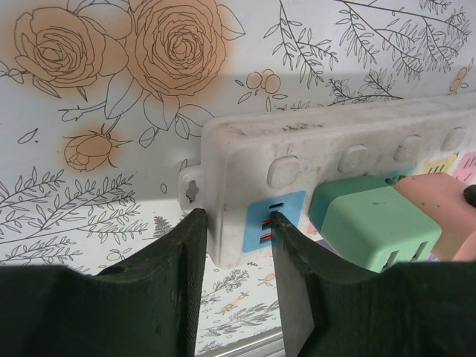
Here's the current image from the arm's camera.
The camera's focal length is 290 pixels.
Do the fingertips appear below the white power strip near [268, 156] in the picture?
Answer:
Yes.
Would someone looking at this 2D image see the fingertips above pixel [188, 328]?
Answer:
Yes.
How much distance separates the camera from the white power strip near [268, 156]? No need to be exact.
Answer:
About 5 inches from the camera.
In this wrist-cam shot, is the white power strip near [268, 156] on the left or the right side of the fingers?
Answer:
Going by the photo, right.
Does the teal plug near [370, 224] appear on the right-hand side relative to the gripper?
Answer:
yes
